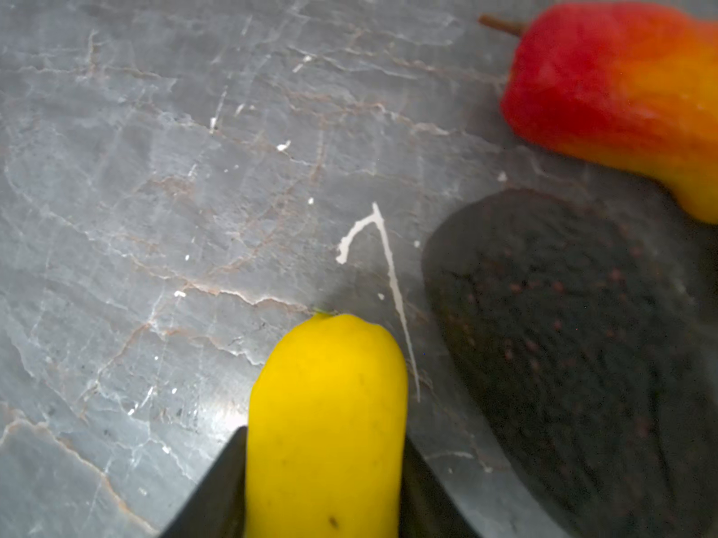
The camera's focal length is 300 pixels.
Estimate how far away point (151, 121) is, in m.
0.132
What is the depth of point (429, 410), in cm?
10.9
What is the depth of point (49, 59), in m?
0.143
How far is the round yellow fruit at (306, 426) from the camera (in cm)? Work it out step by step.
Actual span ~ 4.0 cm
Opposite edges: (248, 423), (404, 431)
Span in the image = sqrt((404 - 248)**2 + (431 - 423)**2) = 156 px
Depth = focal length * actual span / span in the image = 300 * 4.0 / 156 = 7.7 cm
